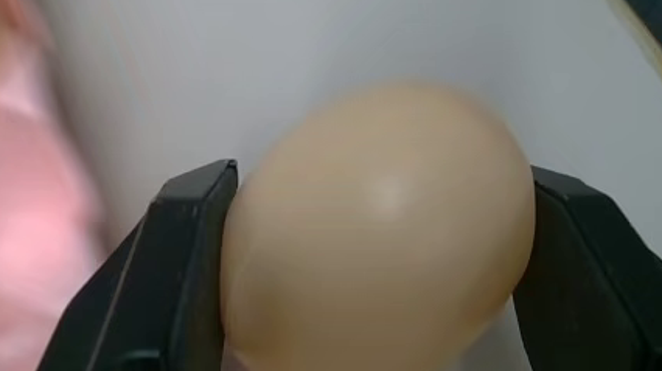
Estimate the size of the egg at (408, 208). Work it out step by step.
Actual size ≈ 4.9 cm
Endpoints: (249, 368), (497, 120)
Apparent size = √((497 − 249)² + (368 − 120)²) = 351 px
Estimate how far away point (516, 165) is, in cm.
8.3
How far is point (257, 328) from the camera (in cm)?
8.1
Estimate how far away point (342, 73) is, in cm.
13.9
